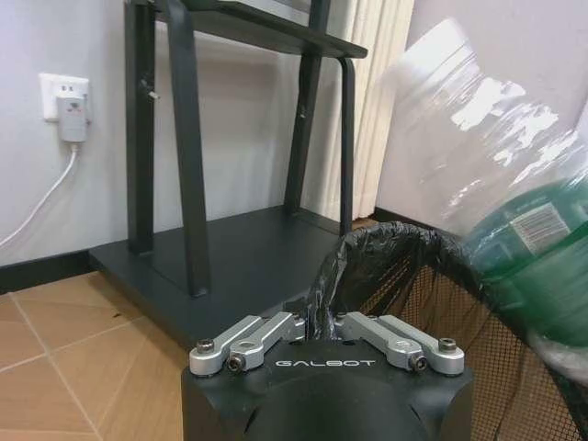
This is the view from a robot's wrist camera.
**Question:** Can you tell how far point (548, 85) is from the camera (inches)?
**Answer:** Around 43.2 in.

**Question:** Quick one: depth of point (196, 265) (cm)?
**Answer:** About 66.5 cm.

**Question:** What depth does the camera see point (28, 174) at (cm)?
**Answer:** 70.7 cm.

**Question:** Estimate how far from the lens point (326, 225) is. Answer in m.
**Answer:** 1.145 m from the camera.

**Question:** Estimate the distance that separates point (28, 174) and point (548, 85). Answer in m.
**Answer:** Roughly 1.396 m in a straight line.

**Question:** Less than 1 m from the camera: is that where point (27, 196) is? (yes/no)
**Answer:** yes

